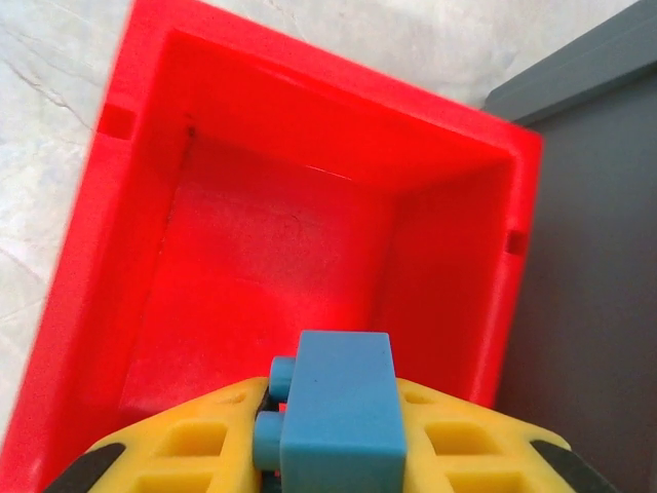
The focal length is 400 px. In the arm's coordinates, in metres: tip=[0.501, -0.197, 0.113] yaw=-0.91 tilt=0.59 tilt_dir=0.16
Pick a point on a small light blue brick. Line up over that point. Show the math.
Small light blue brick: pixel (343, 442)
Where the gripper would land: (264, 340)
Gap right in the image ≈ -0.008 m (as if seen from straight overhead; perspective puts the point's pixel right of the landing spot)
Gap up in the image ≈ 0.005 m (as if seen from straight overhead; perspective puts the point's pixel below the landing spot)
Image right, in the arm's axes = (cos(yaw), sin(yaw)) = (cos(-0.91), sin(-0.91)) = (0.614, -0.790)
Image up, in the arm's axes = (-sin(yaw), cos(yaw)) = (0.790, 0.614)
Move = gap right × image right + gap up × image up = -0.008 × (0.614, -0.790) + 0.005 × (0.790, 0.614) = (-0.001, 0.009) m
New position = tip + move = (0.501, -0.197) + (-0.001, 0.009) = (0.500, -0.188) m
Distance to move = √((-0.001)² + 0.009²) = 0.009 m
Already lined up (within 0.02 m)? 0.009 < 0.02, so yes
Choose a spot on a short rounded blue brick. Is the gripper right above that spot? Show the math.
Short rounded blue brick: pixel (268, 430)
Where the gripper would land: (264, 340)
Gap right in the image ≈ -0.018 m
Gap up in the image ≈ 0.005 m (as if seen from straight overhead; perspective puts the point's pixel below the landing spot)
Image right, in the arm's axes = (cos(yaw), sin(yaw)) = (cos(-0.91), sin(-0.91)) = (0.614, -0.790)
Image up, in the arm's axes = (-sin(yaw), cos(yaw)) = (0.790, 0.614)
Move = gap right × image right + gap up × image up = -0.018 × (0.614, -0.790) + 0.005 × (0.790, 0.614) = (-0.007, 0.017) m
New position = tip + move = (0.501, -0.197) + (-0.007, 0.017) = (0.494, -0.180) m
Distance to move = √((-0.007)² + 0.017²) = 0.018 m
Lined up (within 0.02 m)? 0.018 < 0.02, so yes
